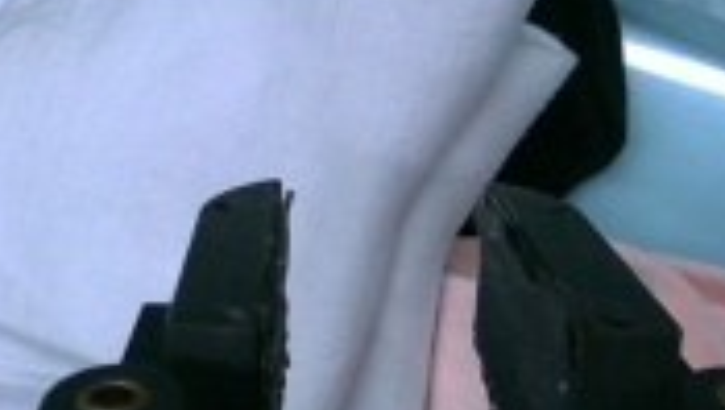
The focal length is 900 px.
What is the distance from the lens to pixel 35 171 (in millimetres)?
178

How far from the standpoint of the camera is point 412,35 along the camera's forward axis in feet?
0.498

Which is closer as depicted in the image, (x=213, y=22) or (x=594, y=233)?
(x=594, y=233)

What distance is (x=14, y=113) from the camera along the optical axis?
0.182m

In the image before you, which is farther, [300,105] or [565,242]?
[300,105]

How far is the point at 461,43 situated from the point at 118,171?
0.228 feet

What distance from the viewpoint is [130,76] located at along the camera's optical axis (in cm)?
17.2

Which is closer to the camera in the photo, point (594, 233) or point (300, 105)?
point (594, 233)

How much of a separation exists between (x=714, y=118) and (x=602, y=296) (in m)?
0.119

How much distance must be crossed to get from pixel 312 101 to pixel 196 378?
90 mm

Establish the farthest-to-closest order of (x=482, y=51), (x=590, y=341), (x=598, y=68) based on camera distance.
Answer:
(x=598, y=68) > (x=482, y=51) > (x=590, y=341)

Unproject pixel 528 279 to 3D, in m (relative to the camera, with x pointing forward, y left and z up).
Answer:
(0.086, -0.015, -0.007)

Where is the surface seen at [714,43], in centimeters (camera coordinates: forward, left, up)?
(18.6, -7.1, 3.3)

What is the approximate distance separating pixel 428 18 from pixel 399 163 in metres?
0.025

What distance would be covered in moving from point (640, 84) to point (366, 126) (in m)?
0.067

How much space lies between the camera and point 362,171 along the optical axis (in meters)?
0.153

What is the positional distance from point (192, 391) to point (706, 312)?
11.9 cm

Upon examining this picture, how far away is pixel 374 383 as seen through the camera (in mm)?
157

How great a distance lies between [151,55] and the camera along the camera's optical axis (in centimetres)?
17.0

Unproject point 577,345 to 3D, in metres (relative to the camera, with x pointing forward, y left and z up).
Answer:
(0.074, -0.017, -0.011)

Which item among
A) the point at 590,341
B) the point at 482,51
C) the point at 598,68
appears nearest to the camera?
the point at 590,341

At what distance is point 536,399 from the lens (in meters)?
0.082

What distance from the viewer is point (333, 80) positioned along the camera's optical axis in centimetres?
15.6
